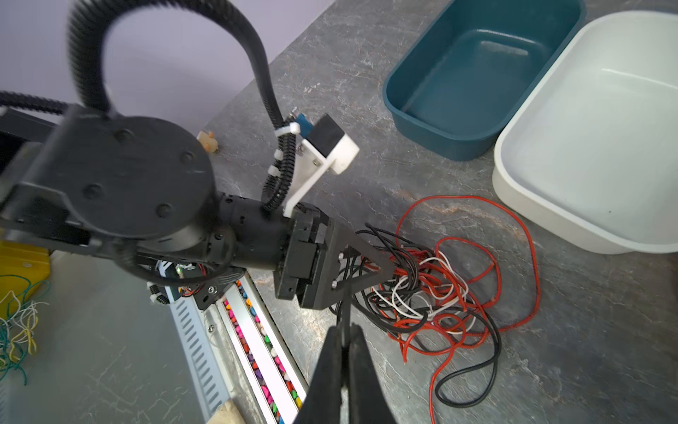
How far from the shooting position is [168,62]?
486mm

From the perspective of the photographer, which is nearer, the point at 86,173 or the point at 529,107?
the point at 86,173

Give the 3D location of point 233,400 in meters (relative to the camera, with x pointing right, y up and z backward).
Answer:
(-0.140, -0.236, -0.304)

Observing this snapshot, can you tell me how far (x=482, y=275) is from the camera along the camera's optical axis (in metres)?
0.270

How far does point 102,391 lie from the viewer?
36.3 cm

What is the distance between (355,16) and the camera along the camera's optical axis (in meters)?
0.516

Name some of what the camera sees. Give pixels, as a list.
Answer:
- single black cable (344, 315)

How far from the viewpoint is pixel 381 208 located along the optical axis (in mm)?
338

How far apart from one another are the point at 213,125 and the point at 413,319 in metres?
0.540

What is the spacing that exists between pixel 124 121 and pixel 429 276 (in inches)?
11.22

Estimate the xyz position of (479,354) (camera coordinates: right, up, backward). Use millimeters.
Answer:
(142, -147, -247)

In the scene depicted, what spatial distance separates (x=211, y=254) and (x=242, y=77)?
524 mm

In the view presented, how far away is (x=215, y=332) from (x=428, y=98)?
461mm

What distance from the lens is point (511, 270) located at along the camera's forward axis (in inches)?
10.39

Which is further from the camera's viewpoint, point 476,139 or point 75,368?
point 75,368

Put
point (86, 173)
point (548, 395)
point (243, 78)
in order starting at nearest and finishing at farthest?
point (86, 173) → point (548, 395) → point (243, 78)

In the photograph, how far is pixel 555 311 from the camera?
24.0cm

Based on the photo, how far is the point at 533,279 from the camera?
25.5 centimetres
